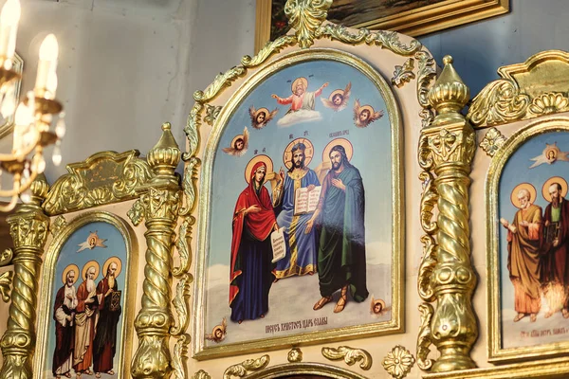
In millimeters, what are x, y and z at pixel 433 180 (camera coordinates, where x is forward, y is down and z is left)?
(7578, -57, -939)

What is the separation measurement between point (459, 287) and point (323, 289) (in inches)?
39.2

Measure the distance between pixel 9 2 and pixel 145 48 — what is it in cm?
386

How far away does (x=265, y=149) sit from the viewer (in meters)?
8.45

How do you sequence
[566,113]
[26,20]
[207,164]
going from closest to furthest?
[566,113] < [207,164] < [26,20]

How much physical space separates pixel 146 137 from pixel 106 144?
0.34 metres

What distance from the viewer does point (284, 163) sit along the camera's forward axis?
8312mm

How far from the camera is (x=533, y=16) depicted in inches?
328

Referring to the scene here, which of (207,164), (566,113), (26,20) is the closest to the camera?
(566,113)

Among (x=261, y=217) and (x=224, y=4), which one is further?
(x=224, y=4)

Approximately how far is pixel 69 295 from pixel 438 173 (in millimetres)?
3094

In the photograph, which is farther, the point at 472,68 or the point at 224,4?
the point at 224,4

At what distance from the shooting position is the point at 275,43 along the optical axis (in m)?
8.62

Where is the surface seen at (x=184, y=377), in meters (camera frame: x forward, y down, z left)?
(8.16, 1.27, 0.68)

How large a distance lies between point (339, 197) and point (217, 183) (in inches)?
42.3

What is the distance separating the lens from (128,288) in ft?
28.6

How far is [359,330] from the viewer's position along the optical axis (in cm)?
750

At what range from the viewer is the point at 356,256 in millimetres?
7723

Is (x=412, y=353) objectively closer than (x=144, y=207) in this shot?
Yes

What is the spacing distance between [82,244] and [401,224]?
276 cm

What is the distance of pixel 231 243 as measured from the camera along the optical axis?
8.34m

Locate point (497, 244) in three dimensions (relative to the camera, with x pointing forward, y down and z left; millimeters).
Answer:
(7262, 334, -1282)

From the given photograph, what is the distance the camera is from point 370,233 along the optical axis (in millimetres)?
7715
